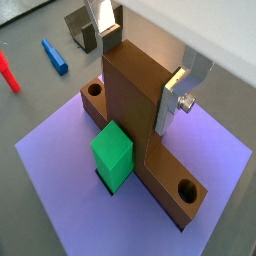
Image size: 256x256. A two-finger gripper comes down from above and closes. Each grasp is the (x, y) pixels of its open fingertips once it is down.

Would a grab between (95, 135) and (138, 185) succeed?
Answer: Yes

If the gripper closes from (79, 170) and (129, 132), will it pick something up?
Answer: Yes

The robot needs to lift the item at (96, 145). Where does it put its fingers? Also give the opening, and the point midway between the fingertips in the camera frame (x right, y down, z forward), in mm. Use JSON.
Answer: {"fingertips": [[97, 200], [127, 128]], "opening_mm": 72, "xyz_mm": [-12, 27, 176]}

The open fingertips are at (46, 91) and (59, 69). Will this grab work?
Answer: No

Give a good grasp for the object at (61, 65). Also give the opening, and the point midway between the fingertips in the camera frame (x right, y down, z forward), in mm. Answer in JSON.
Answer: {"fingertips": [[46, 62], [62, 52]], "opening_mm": 42, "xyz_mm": [-166, -126, 366]}

